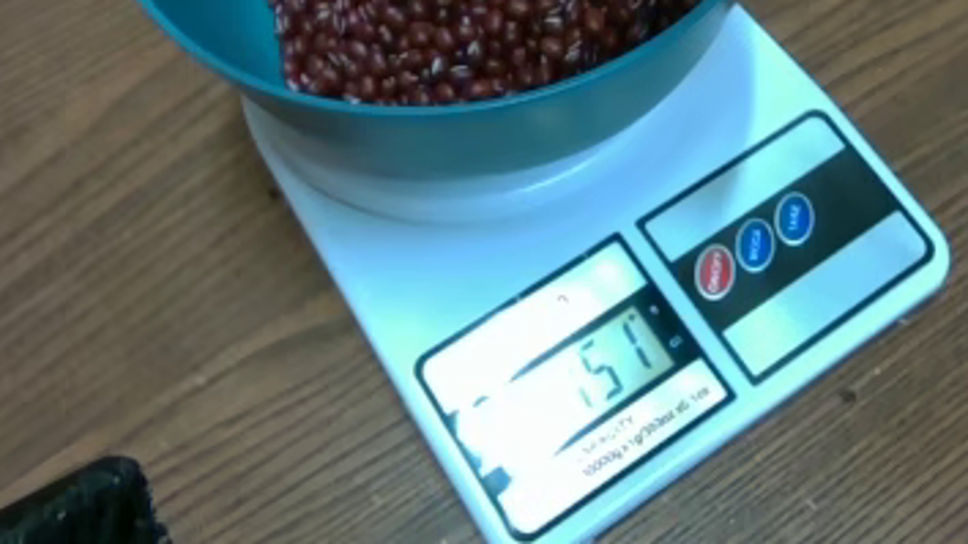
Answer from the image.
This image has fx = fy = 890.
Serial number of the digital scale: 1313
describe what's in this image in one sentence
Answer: A teal bowl of dark red beans sits on a white digital kitchen scale on a wooden surface, with part of a black object at the lower left corner.
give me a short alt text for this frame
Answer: Bowl of red beans on a digital scale
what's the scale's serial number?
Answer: The scale's serial number is 1313.
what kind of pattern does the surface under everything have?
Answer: brown wood grain
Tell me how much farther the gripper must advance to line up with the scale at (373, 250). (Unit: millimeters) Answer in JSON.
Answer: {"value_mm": 150}
